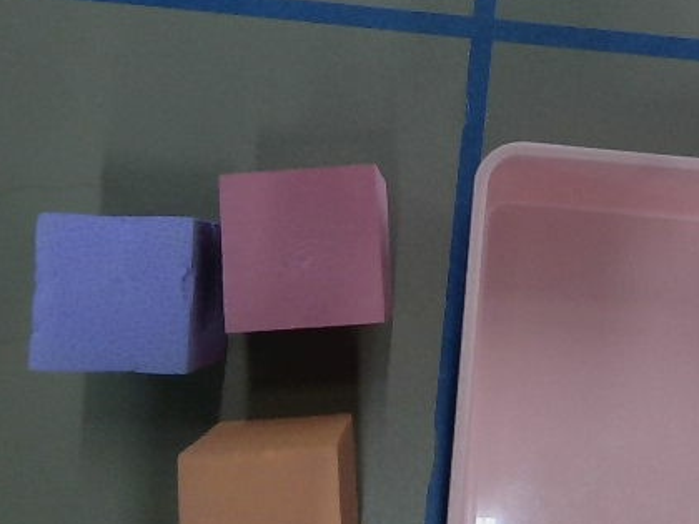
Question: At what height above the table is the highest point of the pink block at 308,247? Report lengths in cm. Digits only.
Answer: 6.5

